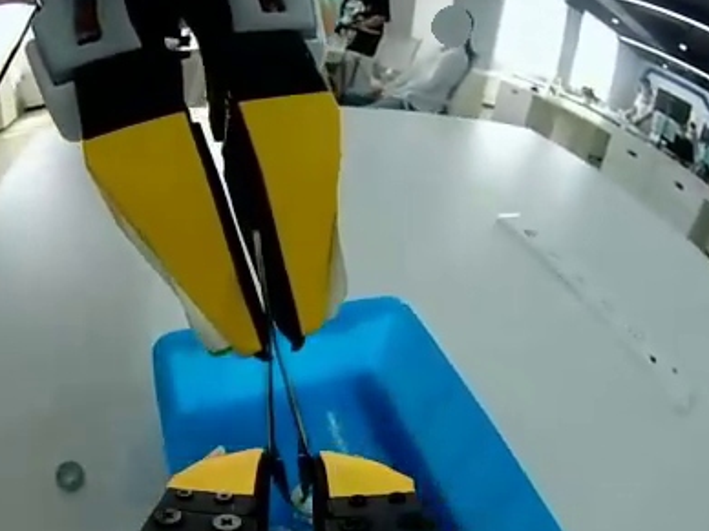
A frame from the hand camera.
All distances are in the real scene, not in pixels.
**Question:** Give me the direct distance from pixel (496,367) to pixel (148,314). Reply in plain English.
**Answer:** As the crow flies, pixel (496,367) to pixel (148,314) is 22.9 cm.

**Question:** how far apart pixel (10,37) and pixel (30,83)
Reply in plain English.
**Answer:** The direct distance between pixel (10,37) and pixel (30,83) works out to 65.3 cm.

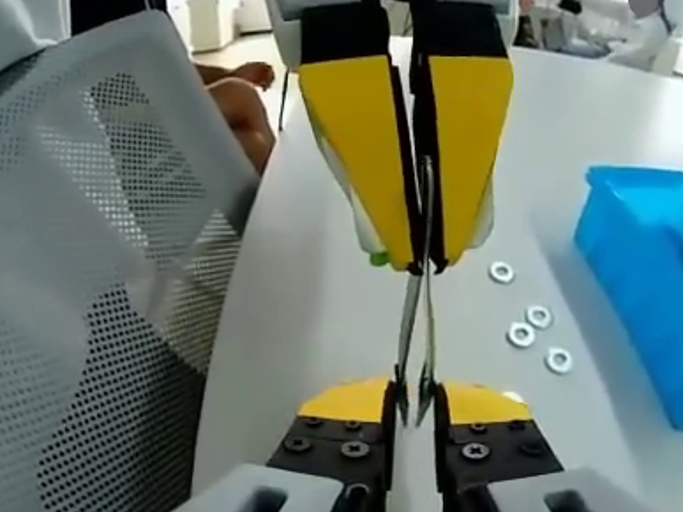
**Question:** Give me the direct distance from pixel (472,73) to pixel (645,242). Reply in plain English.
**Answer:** As the crow flies, pixel (472,73) to pixel (645,242) is 14.7 cm.

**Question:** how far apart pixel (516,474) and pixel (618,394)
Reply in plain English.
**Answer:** The direct distance between pixel (516,474) and pixel (618,394) works out to 12.6 cm.

